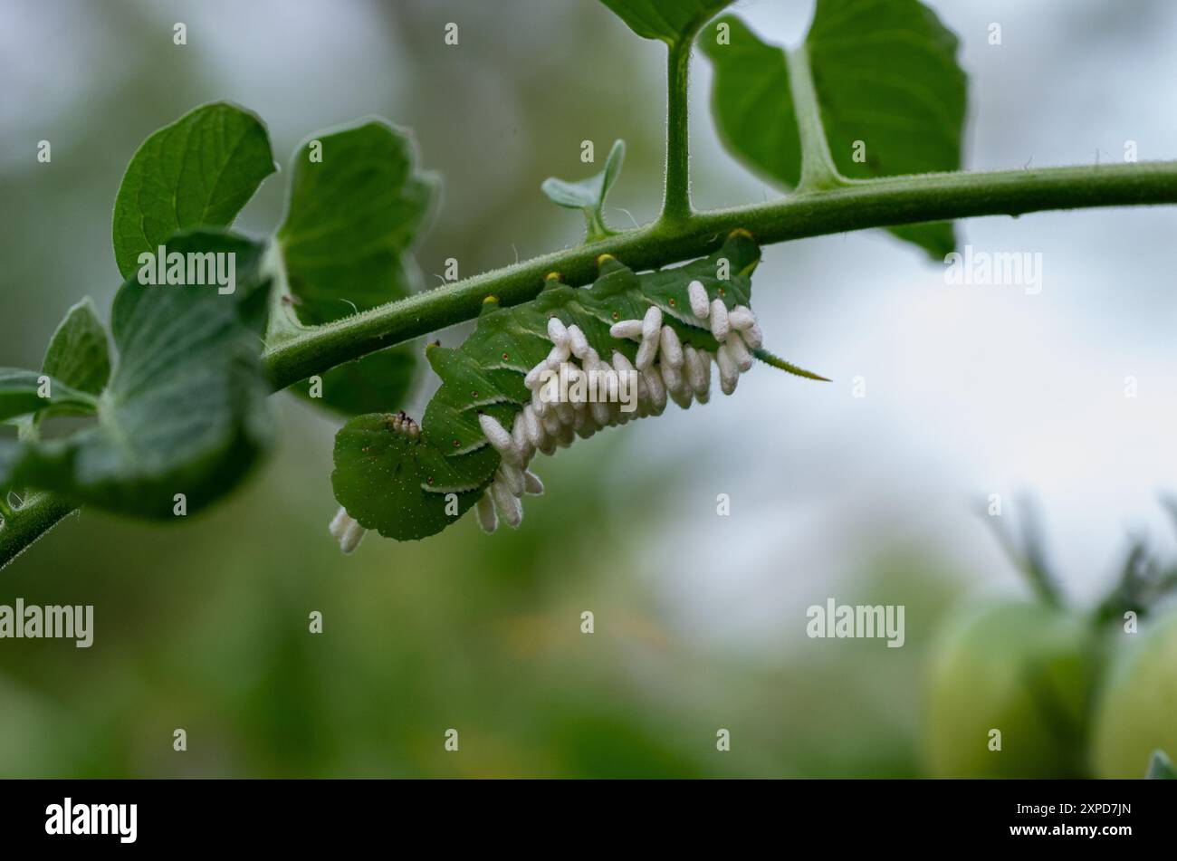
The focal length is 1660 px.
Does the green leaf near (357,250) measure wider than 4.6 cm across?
No.
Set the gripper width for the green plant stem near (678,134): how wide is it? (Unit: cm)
Around 0.3 cm.
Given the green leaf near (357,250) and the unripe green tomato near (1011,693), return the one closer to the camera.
The green leaf.
